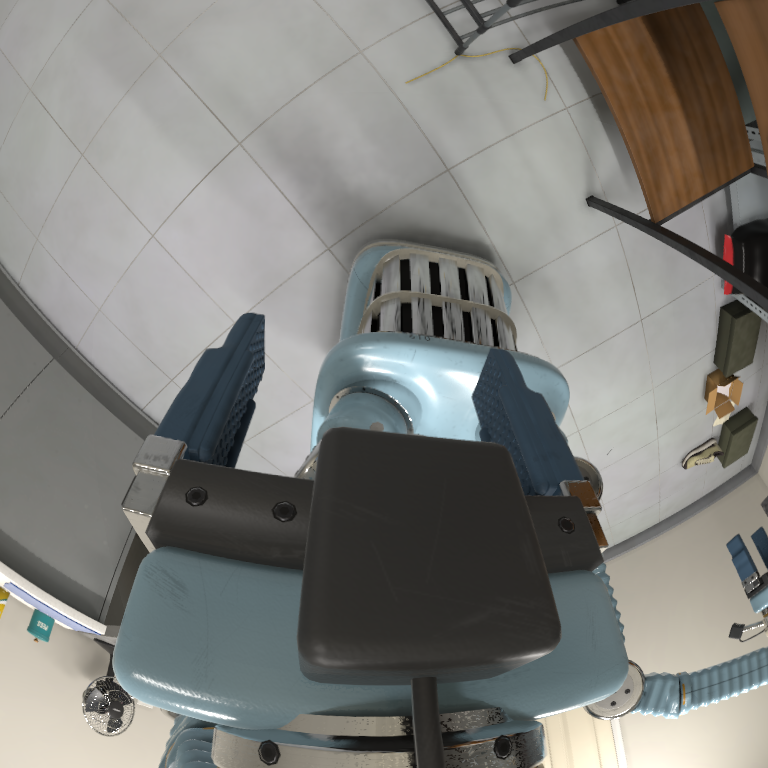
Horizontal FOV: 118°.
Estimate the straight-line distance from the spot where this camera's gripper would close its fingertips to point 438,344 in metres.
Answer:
0.477

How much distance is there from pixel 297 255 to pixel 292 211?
0.132 m

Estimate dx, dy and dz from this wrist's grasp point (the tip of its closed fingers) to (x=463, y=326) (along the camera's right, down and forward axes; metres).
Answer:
(0.174, -0.112, 0.622)

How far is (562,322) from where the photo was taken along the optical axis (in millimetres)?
1153

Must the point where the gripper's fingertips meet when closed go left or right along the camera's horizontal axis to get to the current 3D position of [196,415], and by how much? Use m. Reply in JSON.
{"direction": "left", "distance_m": 0.047}

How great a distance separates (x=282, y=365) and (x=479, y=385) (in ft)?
3.778

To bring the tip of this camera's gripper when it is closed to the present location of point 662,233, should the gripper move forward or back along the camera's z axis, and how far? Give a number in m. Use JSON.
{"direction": "forward", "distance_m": 0.445}

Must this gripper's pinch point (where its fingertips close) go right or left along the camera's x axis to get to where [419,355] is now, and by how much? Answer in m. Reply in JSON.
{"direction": "right", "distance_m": 0.062}

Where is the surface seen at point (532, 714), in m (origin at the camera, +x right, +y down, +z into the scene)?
(0.025, 0.055, 0.041)

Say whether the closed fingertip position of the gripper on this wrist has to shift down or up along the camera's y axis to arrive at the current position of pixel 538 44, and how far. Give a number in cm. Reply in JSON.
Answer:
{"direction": "up", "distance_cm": 71.4}

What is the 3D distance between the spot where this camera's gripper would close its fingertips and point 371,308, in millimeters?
648

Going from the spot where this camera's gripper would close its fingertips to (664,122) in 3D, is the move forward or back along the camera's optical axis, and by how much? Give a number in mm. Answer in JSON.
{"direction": "forward", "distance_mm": 332}

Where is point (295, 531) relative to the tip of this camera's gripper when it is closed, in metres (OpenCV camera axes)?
(-0.013, 0.038, -0.095)

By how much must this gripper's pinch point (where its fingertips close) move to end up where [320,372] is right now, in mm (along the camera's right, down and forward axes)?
(-108, -9, 490)

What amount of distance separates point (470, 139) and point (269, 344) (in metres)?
0.878

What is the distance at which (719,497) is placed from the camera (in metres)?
1.899

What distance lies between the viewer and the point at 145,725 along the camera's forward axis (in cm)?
90.5

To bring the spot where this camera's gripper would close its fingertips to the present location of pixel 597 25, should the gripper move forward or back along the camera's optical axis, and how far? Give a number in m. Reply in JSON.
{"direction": "forward", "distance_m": 0.163}

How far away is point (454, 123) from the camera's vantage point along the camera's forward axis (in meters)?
0.788

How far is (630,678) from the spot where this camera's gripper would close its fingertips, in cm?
55.6
